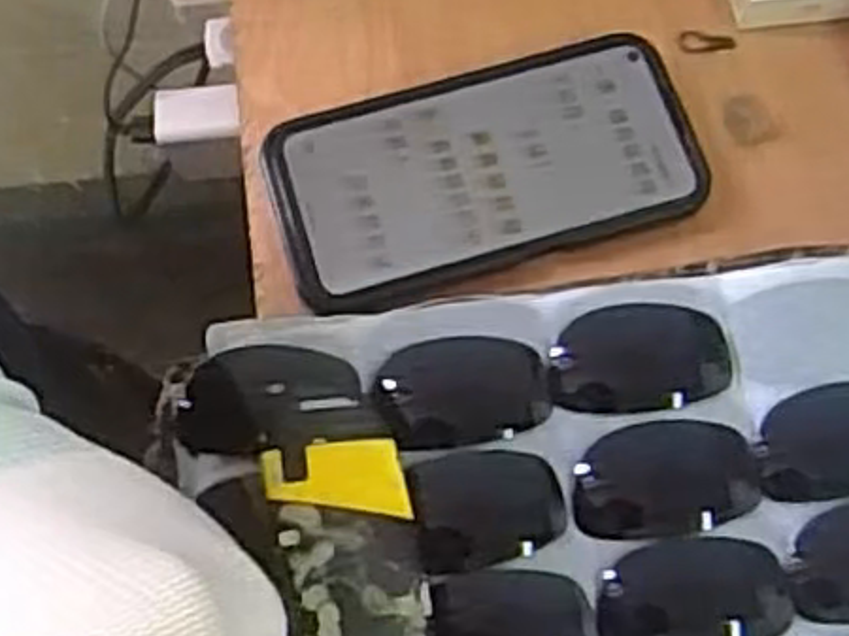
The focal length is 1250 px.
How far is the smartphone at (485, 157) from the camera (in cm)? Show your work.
Opposite edges: (281, 232), (684, 109)
Actual size across the view ≈ 16.6 cm
Size in pixels = √((684 − 281)² + (232 − 109)²) = 421 px
Distance = focal length × actual size ÷ size in pixels = 1250 × 16.6 ÷ 421 = 49.3 cm
